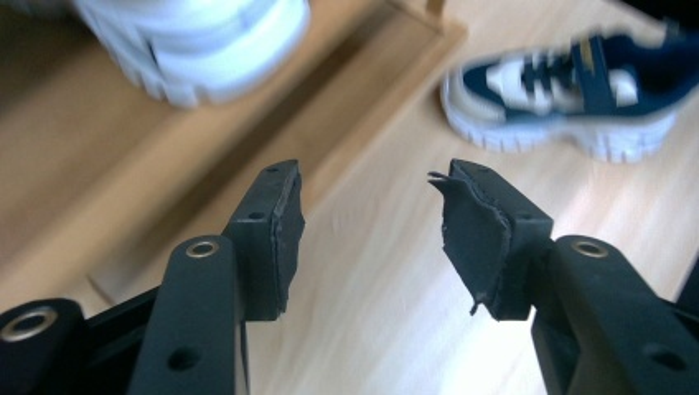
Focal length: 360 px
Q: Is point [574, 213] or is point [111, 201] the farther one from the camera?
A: point [574, 213]
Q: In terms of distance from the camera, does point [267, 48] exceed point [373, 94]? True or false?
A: False.
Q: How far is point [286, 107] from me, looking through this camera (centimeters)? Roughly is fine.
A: 37
